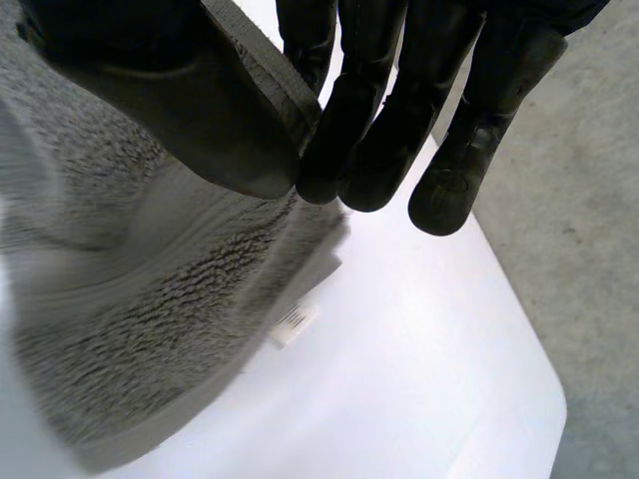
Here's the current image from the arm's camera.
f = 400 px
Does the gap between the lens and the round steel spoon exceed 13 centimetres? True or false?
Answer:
not in view
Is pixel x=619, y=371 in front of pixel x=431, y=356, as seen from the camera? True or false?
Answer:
false
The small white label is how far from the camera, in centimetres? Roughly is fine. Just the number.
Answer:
30
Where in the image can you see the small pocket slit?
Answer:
not in view
